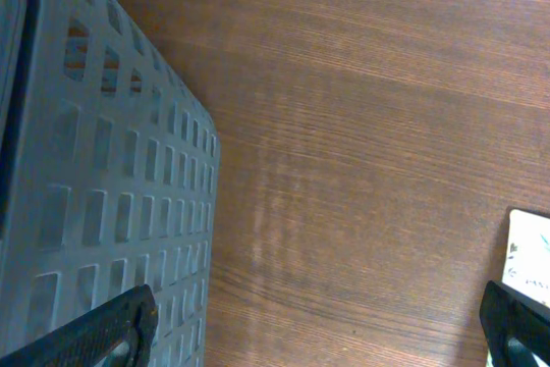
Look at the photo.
Please estimate the fingertips' distance from the grey perforated bin at (108, 227). A rough figure will do. Use a full sentence.
Distance from the claw tips to the grey perforated bin at (108, 227) is estimated at 0.13 meters.
